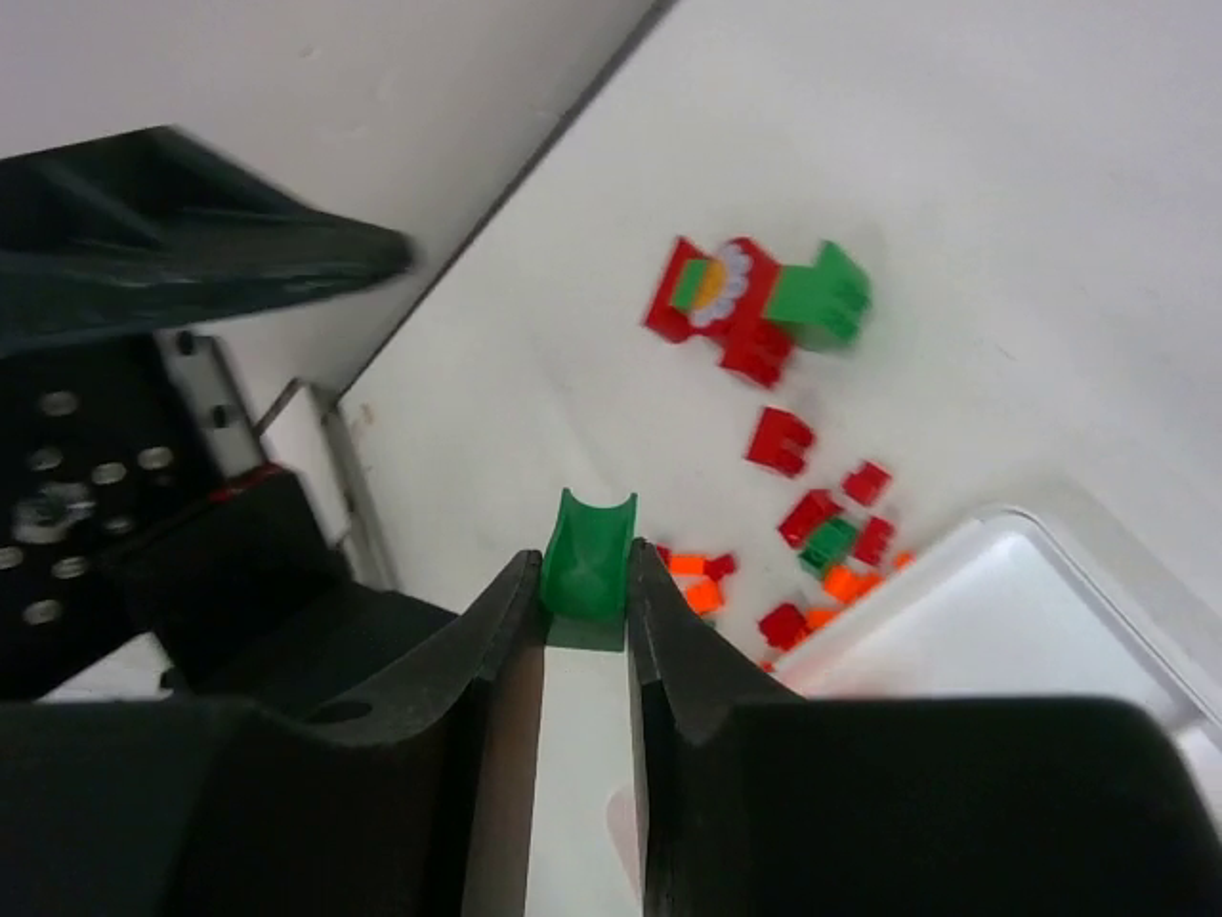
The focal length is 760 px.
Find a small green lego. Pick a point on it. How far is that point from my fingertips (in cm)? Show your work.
Where the fingertips would meet: at (588, 561), depth ≈ 14.9 cm
Small green lego: at (587, 545), depth ≈ 13.3 cm
Ahead = object depth - fingertip depth = 13.3 - 14.9 = -1.6 cm
Right of the fingertips ≈ 0.0 cm
Down from the fingertips ≈ -0.5 cm
Total distance = √(ahead² + right² + down²) = √((-1.6)² + 0.0² + (-0.5)²) = 1.7 cm
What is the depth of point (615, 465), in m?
0.506
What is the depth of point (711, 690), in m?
0.077
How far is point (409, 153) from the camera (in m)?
0.669
